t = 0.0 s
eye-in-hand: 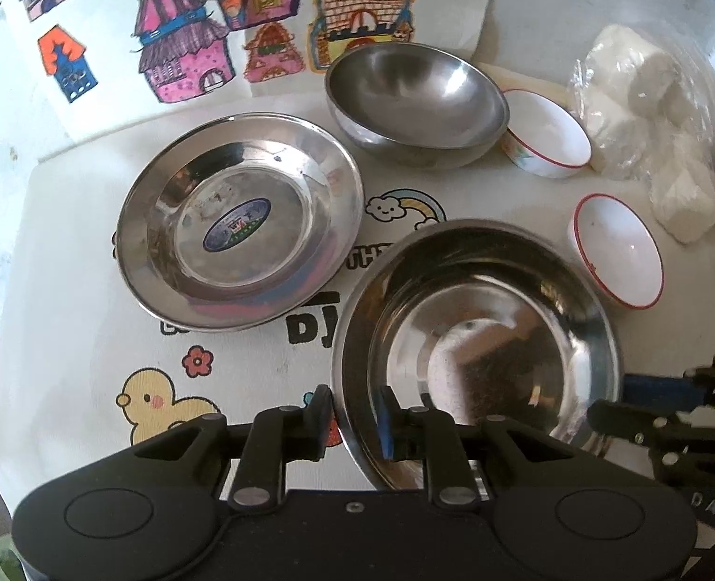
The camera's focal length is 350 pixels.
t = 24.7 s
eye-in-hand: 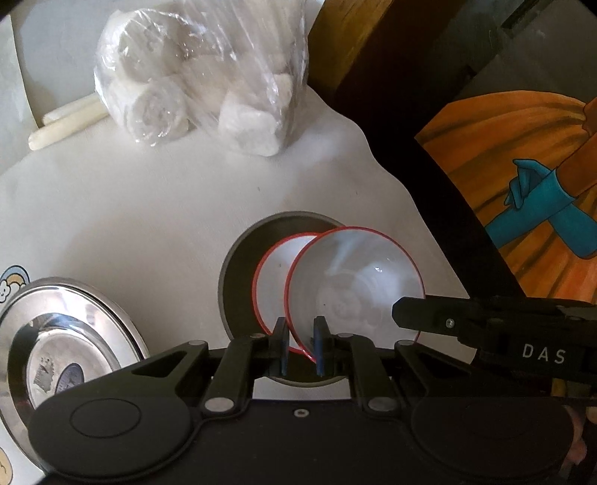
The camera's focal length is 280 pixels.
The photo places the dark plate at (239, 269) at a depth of 0.181 metres.
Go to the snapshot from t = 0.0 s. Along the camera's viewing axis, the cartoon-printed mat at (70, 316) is 0.190 metres out.
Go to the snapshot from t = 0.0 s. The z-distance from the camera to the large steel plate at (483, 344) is 0.180 metres.
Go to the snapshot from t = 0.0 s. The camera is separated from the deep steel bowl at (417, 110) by 0.231 metres.
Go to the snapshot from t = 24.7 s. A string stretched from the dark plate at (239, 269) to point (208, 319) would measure 0.060 metres.
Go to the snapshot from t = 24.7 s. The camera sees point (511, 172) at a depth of 0.402 metres.
